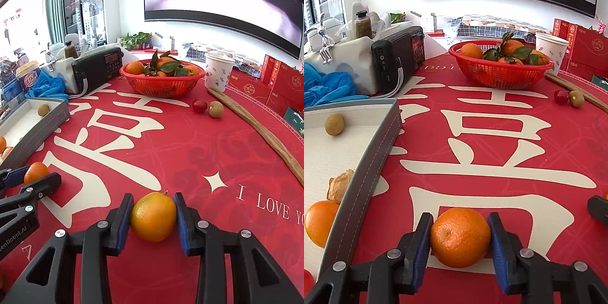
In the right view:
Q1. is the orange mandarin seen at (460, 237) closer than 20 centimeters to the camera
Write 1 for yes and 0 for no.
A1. 1

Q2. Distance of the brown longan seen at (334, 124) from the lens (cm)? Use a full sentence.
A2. In camera coordinates, the brown longan seen at (334, 124) has a depth of 18 centimeters.

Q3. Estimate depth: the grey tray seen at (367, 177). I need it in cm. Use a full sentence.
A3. From the lens, the grey tray seen at (367, 177) is about 13 centimeters away.

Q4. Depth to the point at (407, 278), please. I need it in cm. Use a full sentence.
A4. The z-distance from the camera to the point at (407, 278) is 6 centimeters.

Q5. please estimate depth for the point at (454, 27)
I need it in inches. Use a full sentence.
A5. From the lens, the point at (454, 27) is about 49 inches away.

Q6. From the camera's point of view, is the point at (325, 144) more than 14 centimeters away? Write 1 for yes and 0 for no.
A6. 1

